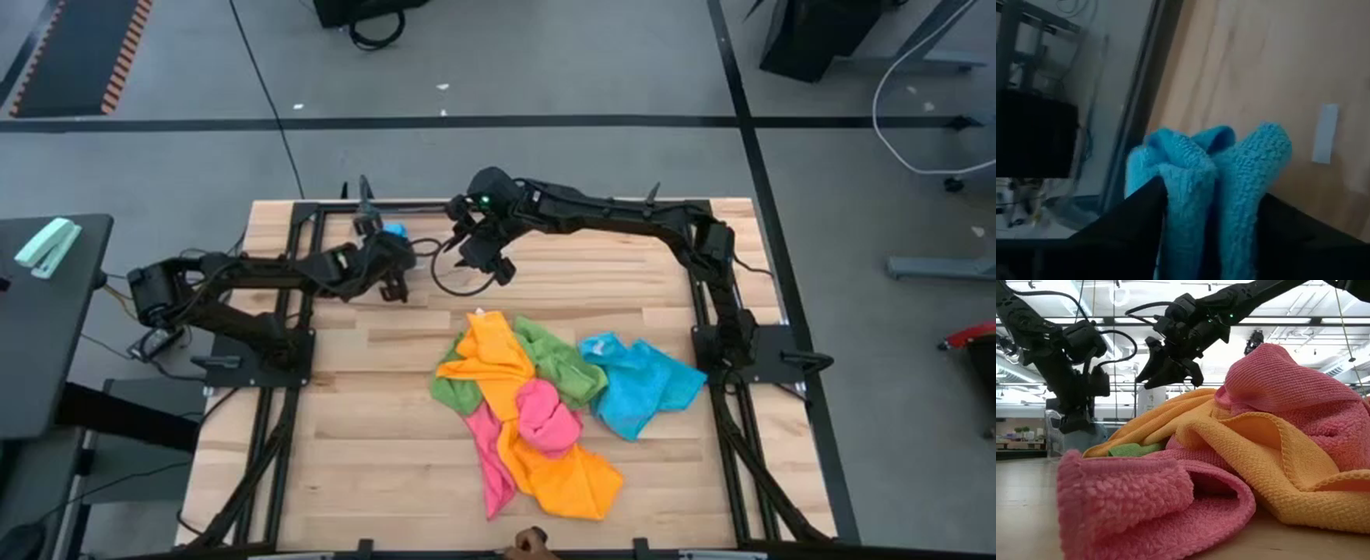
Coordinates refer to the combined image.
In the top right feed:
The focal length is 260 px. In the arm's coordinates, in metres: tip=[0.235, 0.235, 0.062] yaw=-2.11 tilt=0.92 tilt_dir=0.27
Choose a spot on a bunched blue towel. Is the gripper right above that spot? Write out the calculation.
Bunched blue towel: pixel (1212, 193)
Spot straight below the gripper: (1274, 197)
Gap right in the picture: about 0.019 m, after correcting for the viewing angle (in raw pixels, the point is left of the landing spot)
Gap up in the picture: about -0.001 m
Picture right, in the arm's axes = (cos(yaw), sin(yaw)) = (cos(-2.11), sin(-2.11)) = (-0.513, -0.858)
Picture up, in the arm's axes = (-sin(yaw), cos(yaw)) = (0.858, -0.513)
Move = gap right * picture right + gap up * picture up = 0.019 * (-0.513, -0.858) + (-0.001) * (0.858, -0.513) = (-0.011, -0.016) m
New position = tip + move = (0.235, 0.235) + (-0.011, -0.016) = (0.224, 0.219) m
Length of the move = sqrt((-0.011)^2 + (-0.016)^2) = 0.019 m
Lined up (within 0.02 m)? 0.019 < 0.02, so yes
